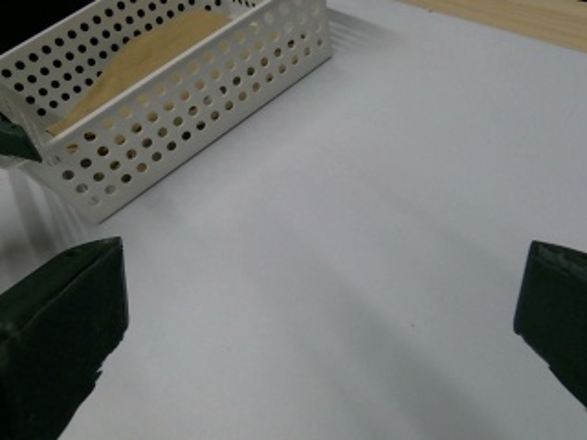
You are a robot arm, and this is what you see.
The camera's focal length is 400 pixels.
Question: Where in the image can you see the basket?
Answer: (195, 101)

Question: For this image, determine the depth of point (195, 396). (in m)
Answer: 0.221

